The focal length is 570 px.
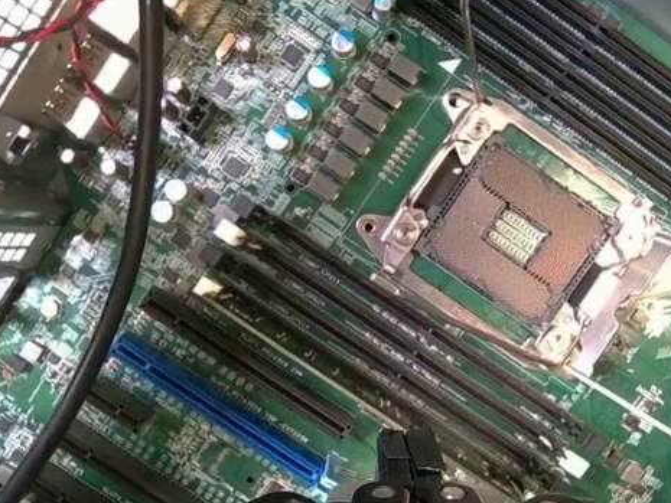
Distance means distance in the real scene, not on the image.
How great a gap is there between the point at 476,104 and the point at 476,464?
0.437ft

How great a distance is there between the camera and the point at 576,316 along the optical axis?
0.677 feet

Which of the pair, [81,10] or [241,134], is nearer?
[81,10]

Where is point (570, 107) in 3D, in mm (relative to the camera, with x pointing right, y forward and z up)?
(86, 207, 53)

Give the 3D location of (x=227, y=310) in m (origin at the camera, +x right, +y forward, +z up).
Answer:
(-0.039, 0.209, -0.022)

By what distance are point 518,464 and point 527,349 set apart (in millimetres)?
44

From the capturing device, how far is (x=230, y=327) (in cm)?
21.6

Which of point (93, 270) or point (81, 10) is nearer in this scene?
point (81, 10)

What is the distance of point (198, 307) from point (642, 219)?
171mm

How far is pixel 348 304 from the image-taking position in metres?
0.21

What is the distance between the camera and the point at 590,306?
0.20 meters

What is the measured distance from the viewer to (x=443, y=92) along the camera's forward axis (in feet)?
0.70

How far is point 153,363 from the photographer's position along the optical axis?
208mm

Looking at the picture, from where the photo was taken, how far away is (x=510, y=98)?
0.21 m

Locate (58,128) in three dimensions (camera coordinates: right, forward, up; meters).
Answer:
(-0.100, 0.213, 0.044)

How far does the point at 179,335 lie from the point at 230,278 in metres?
0.03

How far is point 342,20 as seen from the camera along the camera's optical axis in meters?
0.21

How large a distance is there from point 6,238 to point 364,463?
0.15 meters

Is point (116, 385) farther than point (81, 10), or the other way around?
point (116, 385)

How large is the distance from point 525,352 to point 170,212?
14.1cm

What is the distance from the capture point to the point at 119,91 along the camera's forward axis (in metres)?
0.21
